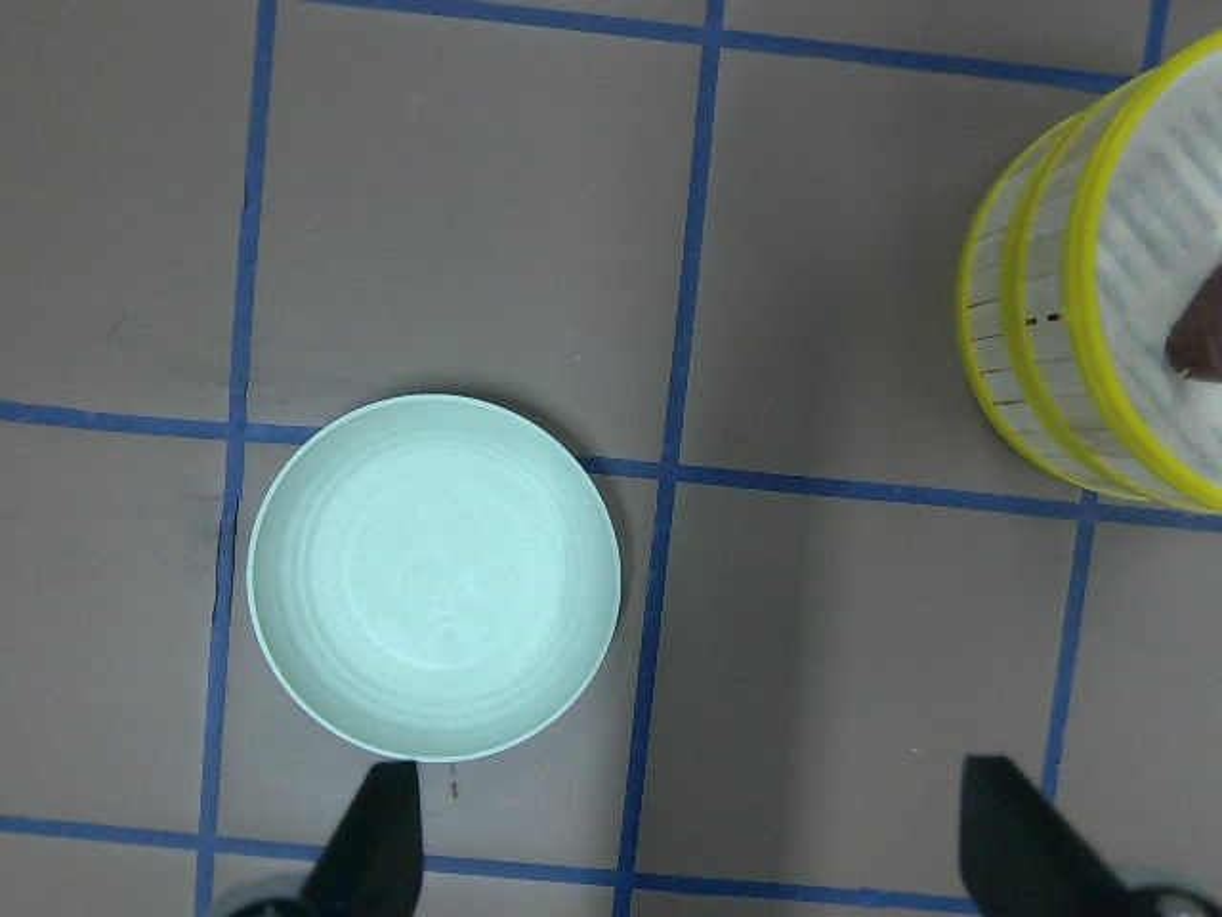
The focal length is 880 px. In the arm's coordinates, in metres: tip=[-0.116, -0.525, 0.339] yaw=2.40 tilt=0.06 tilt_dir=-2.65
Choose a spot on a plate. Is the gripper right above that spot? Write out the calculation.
Plate: pixel (434, 554)
Going straight down, the gripper lands at: (627, 529)
Error right in the picture ~ -0.110 m
Error up in the picture ~ -0.012 m
Picture right, in the arm's axes = (cos(yaw), sin(yaw)) = (cos(2.40), sin(2.40)) = (-0.737, 0.675)
Picture up, in the arm's axes = (-sin(yaw), cos(yaw)) = (-0.675, -0.737)
Move = error right * picture right + error up * picture up = -0.110 * (-0.737, 0.675) + (-0.012) * (-0.675, -0.737) = (0.089, -0.065) m
Target = tip + move = (-0.116, -0.525) + (0.089, -0.065) = (-0.027, -0.590) m
Distance to move = sqrt(0.089**2 + (-0.065)**2) = 0.110 m
Lined up (within 0.02 m)? 0.110 >= 0.02, so no
